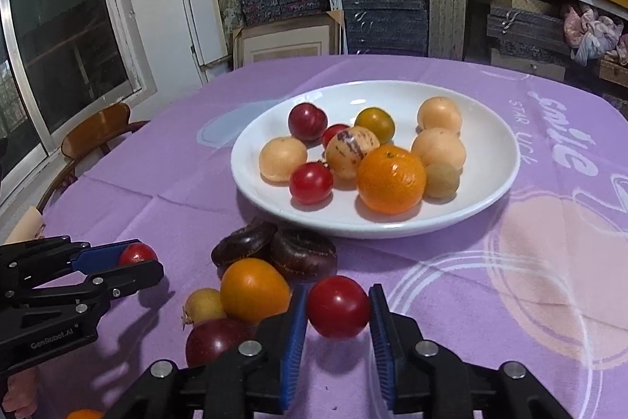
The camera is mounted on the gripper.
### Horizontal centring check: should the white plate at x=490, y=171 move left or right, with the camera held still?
left

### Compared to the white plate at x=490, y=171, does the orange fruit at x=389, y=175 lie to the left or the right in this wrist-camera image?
left

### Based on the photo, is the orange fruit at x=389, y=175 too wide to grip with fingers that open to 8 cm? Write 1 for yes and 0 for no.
0

